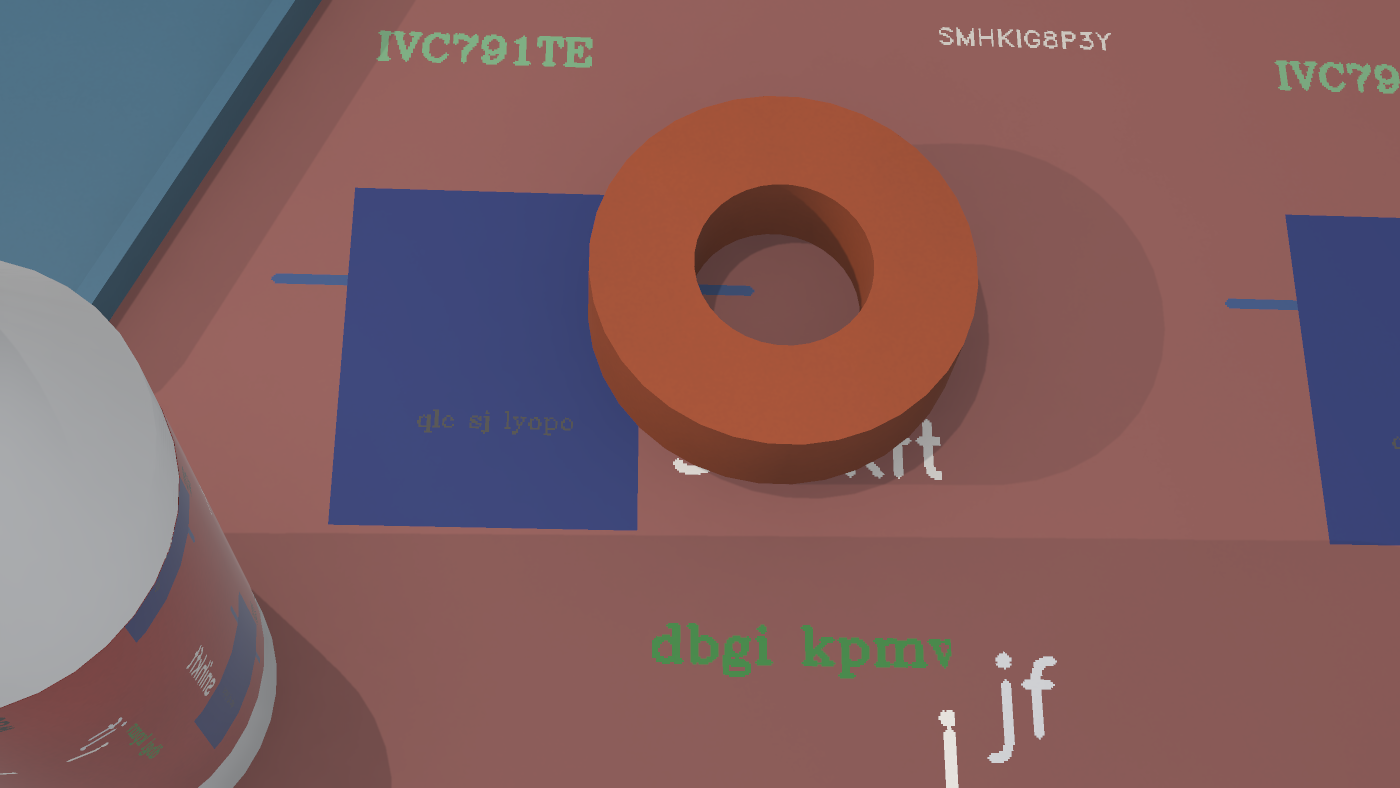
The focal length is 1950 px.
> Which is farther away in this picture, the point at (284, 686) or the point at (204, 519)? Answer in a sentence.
Between the point at (204, 519) and the point at (284, 686), the one that lies farther from the camera is the point at (284, 686).
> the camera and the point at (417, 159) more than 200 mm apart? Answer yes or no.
yes
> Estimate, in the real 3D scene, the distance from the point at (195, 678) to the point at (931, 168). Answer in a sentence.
The segment joining the point at (195, 678) and the point at (931, 168) has a length of 160 mm.
